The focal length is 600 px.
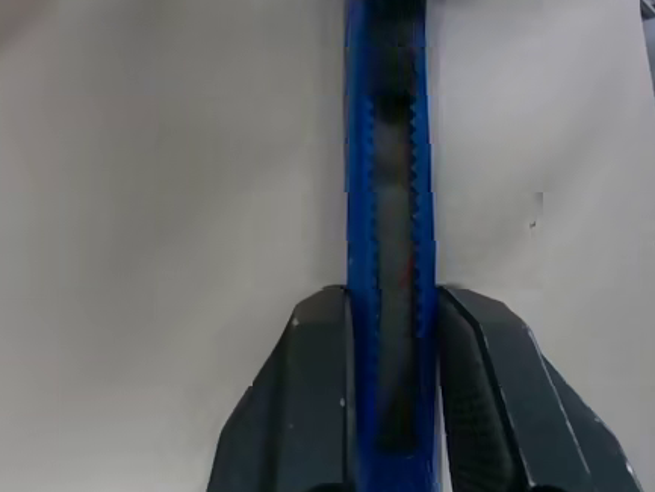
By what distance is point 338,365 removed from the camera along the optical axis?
70mm

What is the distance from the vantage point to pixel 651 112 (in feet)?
0.410

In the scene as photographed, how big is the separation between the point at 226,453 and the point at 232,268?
1.67 inches

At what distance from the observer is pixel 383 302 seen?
0.097 meters

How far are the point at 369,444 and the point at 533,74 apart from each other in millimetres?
81

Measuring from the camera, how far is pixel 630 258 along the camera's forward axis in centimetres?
11.4

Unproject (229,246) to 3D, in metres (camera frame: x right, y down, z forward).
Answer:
(-0.017, 0.000, 0.103)

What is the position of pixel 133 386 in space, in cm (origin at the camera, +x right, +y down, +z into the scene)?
(-3.2, 2.3, 9.8)

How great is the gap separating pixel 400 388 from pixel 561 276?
0.131ft

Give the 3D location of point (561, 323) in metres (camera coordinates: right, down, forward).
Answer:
(0.043, 0.014, 0.107)

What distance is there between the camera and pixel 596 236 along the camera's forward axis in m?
0.114

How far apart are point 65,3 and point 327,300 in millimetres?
76

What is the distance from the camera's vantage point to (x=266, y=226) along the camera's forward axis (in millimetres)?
104

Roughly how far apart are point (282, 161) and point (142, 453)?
54mm

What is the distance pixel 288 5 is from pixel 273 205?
0.041 m

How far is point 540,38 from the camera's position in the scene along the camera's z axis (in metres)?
0.125

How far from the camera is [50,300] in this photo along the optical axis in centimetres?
10.0

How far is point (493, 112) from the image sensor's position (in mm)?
117
